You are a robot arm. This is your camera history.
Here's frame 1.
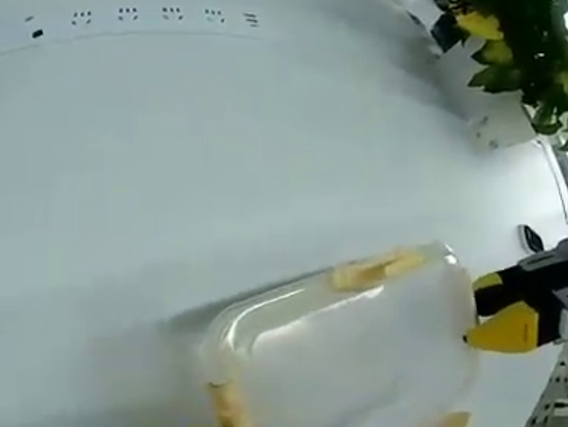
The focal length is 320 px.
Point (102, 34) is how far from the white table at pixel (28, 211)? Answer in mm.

166

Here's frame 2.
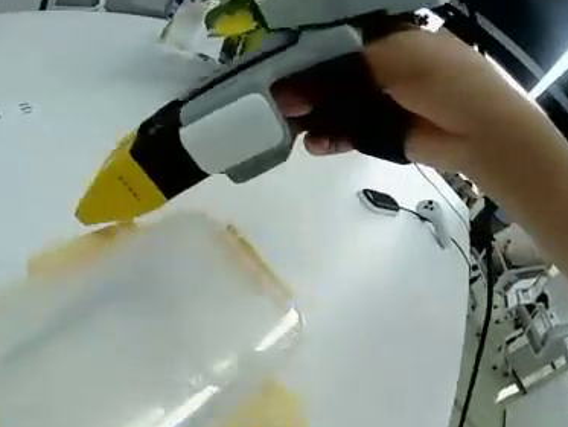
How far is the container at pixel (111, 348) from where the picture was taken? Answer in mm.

170

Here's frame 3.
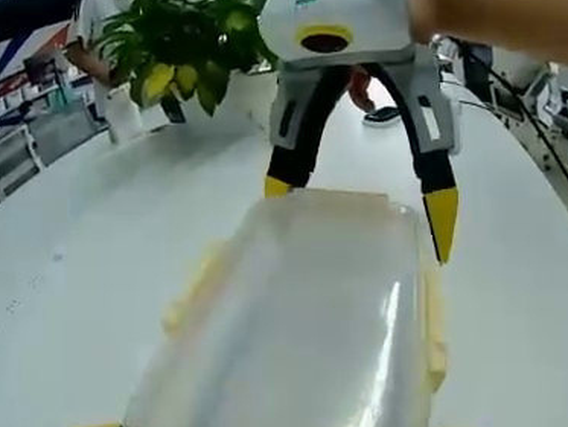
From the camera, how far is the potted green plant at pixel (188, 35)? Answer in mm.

435

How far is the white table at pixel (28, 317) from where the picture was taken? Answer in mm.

243

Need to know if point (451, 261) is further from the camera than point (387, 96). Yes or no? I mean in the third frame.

No.

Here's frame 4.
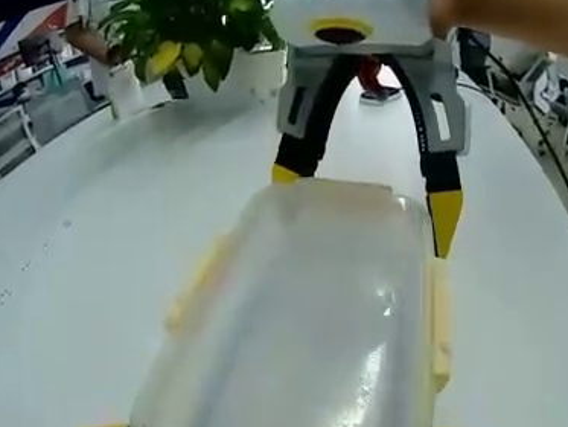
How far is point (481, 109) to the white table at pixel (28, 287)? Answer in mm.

846

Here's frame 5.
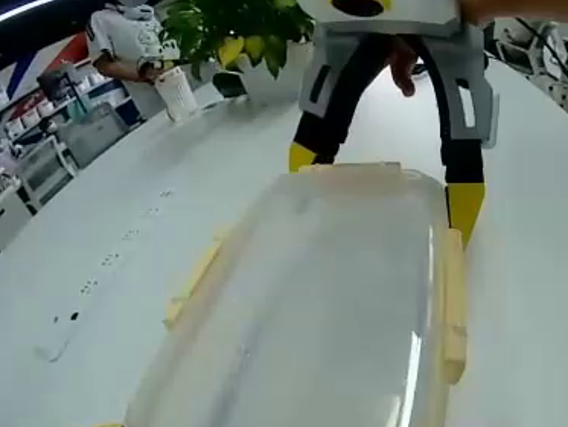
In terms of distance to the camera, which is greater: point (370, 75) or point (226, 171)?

point (226, 171)

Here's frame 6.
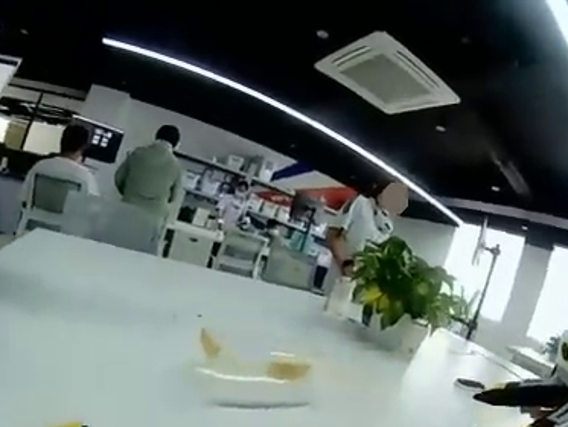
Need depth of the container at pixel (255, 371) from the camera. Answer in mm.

351

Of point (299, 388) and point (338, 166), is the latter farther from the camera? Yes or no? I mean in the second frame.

Yes.

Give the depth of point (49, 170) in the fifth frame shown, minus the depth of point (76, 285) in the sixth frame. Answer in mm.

1702

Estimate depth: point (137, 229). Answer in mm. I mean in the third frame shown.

349

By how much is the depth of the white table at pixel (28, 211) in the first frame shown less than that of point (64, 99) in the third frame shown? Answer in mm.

2962

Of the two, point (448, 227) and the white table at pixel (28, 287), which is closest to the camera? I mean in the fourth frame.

point (448, 227)

